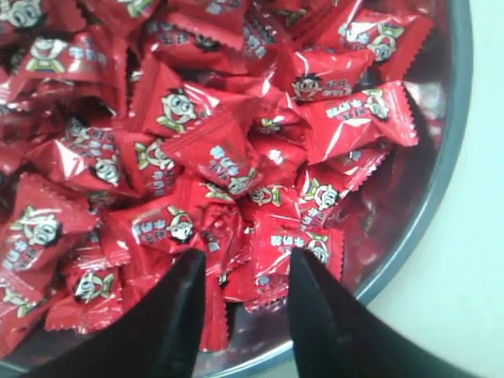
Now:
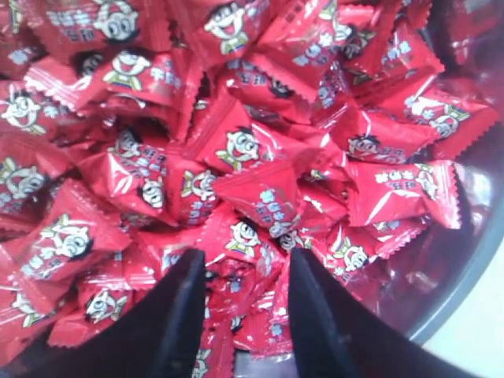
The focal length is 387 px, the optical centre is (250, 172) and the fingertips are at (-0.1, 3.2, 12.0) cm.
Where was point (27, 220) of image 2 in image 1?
out of view
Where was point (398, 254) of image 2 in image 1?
[366, 184]
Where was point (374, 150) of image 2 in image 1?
[318, 87]
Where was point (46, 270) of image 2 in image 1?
[25, 261]
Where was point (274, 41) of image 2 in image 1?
out of view
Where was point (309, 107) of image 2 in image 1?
[241, 57]
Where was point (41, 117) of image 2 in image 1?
out of view
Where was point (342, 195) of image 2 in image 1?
[300, 139]
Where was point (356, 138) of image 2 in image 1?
[297, 80]
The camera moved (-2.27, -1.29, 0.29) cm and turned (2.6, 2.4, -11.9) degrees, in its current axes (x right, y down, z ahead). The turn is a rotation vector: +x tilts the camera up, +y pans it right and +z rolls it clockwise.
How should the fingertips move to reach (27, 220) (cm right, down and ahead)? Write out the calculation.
Same point in image 1: out of view, so can't triangulate
Depth ≈ 13.6 cm
Right of the camera ≈ -7.7 cm
Down from the camera ≈ 1.6 cm
Offset = (right, down, depth) − fingertips = (-7.7, 1.6, 13.6) − (-0.1, 3.2, 12.0) = (-7.6, -1.6, 1.6) cm
Between the fingers? no
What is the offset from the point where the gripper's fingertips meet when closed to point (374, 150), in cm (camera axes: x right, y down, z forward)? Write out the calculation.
Same point in image 1: (318, 87)
Lens distortion: small
Without the rotation = (318, 87) rotated by (-2.6, -2.4, 11.9) degrees = (315, 120)
Disparity in x = 315 − 374 = -59 px
Pixels from centre = 315 − 250 = 65 px
Depth = (focal length × move right − pixels from centre × move ahead) ÷ disparity = (387 × (-2.27) − 65 × 0.29) ÷ (-59) = (-878.49 − 18.85) ÷ (-59) = -897.34 ÷ (-59) = 15.2 cm
Right of the camera = (x − centre x) × depth ÷ focal length = (374 − 250) × 15.2 ÷ 387 = 4.9 cm
Down from the camera = (y − centre y) × depth ÷ focal length = (150 − 172) × 15.2 ÷ 387 = -0.9 cm
Offset = (right, down, depth) − fingertips = (4.9, -0.9, 15.2) − (-0.1, 3.2, 12.0) = (5.0, -4.1, 3.2) cm
Between the fingers? no
